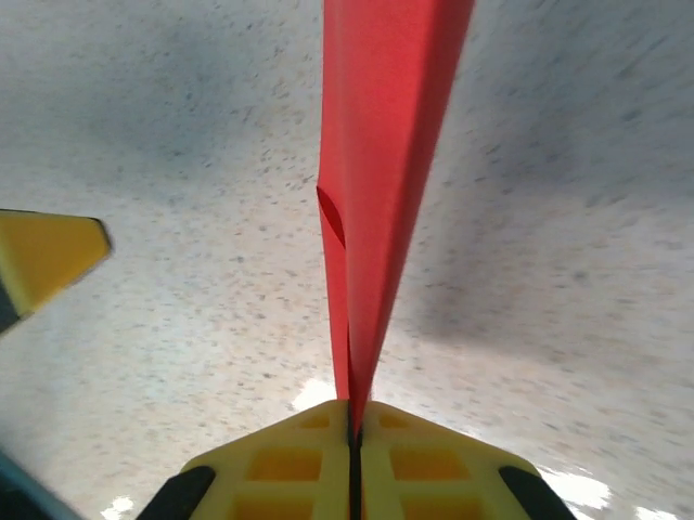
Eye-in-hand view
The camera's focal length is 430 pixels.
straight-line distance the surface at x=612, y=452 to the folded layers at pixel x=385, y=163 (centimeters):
17.6
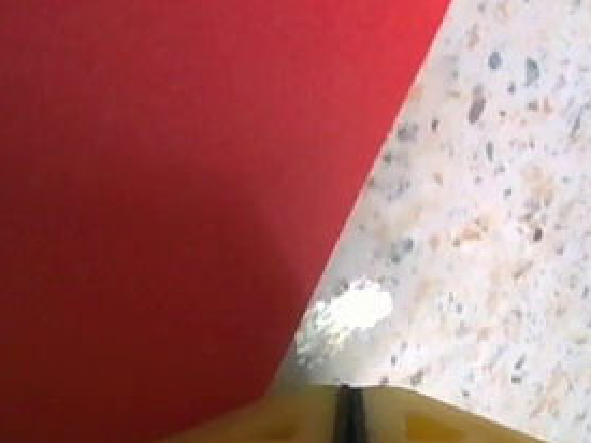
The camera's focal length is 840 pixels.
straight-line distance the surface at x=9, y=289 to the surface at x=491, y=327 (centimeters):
7.1
